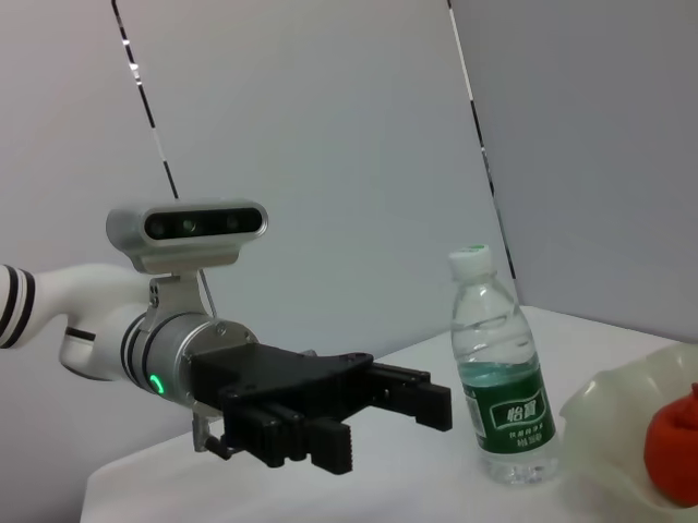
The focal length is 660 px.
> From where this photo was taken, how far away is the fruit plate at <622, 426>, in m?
0.483 m
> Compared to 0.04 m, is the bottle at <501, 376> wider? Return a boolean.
true
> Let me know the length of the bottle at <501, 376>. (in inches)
7.1 in
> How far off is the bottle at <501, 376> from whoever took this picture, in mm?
475 mm
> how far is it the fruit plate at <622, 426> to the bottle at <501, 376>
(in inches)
3.8 in
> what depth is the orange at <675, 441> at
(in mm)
410 mm
